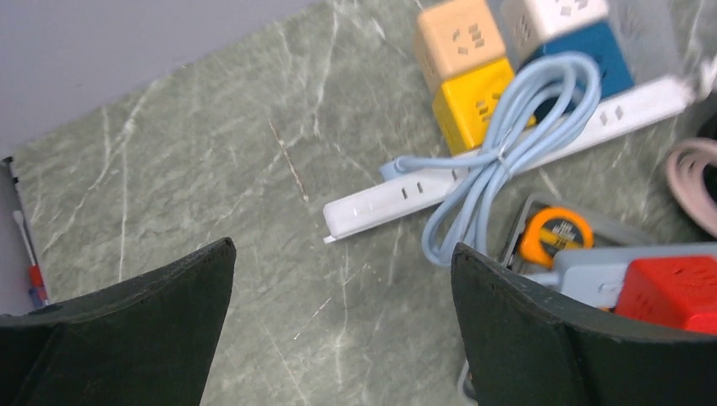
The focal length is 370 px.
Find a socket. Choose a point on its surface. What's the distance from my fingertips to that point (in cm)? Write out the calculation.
Where the fingertips would meet: pixel (342, 248), depth ≈ 14.9 cm
Socket: pixel (459, 44), depth ≈ 28.4 cm
Ahead = object depth − fingertip depth = 28.4 − 14.9 = 13.5 cm
Right of the fingertips ≈ 8.6 cm
Down from the fingertips ≈ -14.3 cm
Total distance = √(ahead² + right² + down²) = √(13.5² + 8.6² + (-14.3)²) = 21.5 cm
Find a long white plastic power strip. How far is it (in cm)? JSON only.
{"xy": [660, 97], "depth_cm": 28.5}
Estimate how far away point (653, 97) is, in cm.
28.5
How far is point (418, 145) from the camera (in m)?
0.389
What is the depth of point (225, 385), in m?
0.339
